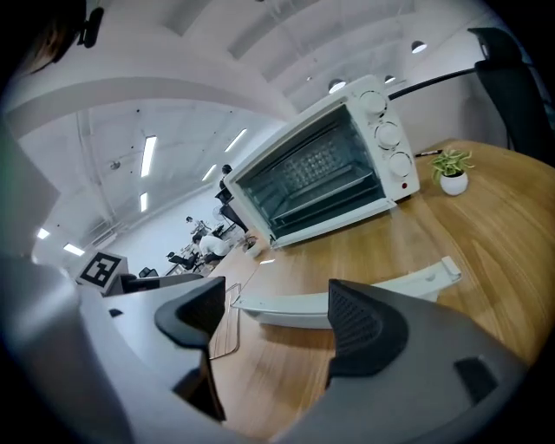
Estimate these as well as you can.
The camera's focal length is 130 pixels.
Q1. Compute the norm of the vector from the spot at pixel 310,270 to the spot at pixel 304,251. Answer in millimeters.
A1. 70 millimeters

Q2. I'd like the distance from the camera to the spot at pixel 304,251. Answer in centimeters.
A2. 31.7 centimeters

